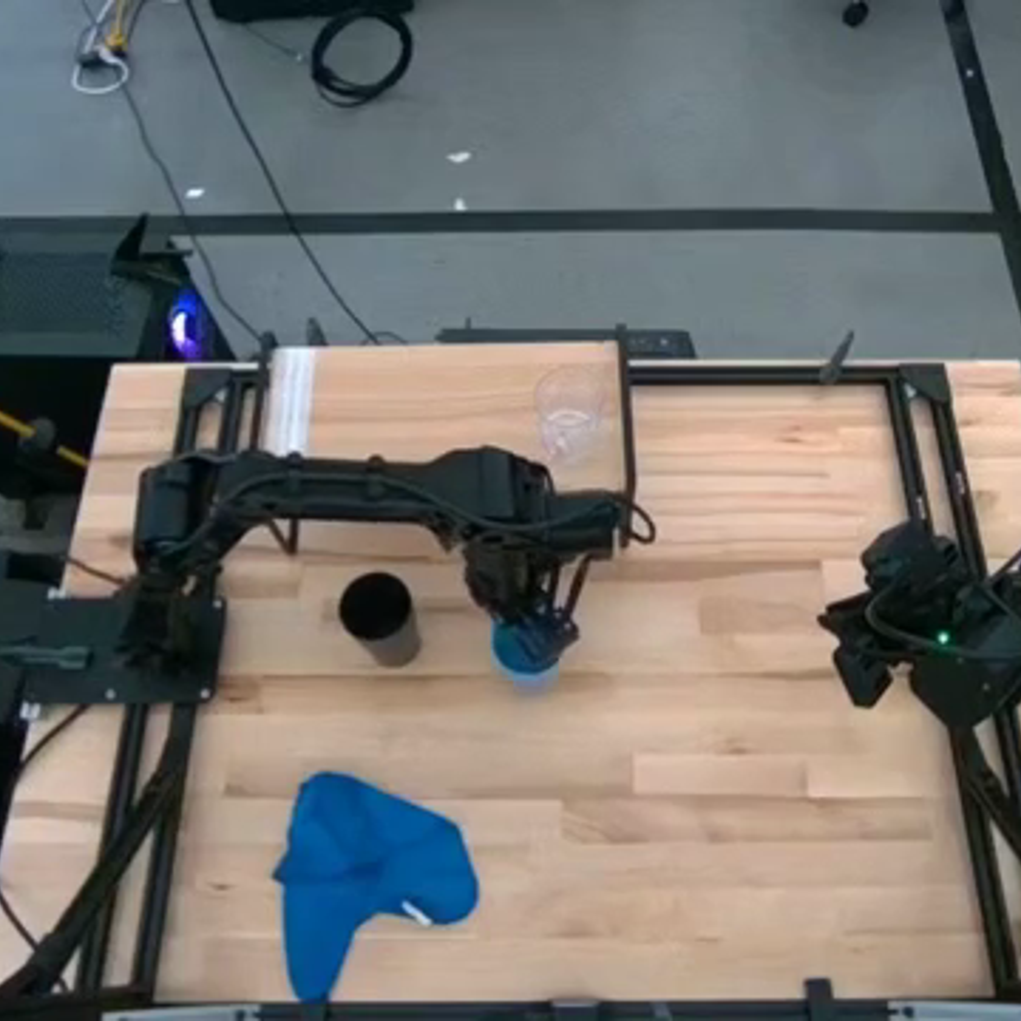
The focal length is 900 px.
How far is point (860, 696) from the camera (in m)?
0.718
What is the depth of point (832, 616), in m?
0.806
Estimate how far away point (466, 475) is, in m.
0.722
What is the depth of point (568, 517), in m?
0.772
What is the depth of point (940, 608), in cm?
70.5
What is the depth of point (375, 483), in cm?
70.3
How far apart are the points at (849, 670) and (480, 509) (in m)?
0.317
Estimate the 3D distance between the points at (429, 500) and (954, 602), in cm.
41.8
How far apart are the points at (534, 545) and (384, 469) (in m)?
0.138
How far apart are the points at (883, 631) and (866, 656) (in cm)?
4.6
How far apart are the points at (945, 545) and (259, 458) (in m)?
0.578
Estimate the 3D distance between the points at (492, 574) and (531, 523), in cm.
8.5
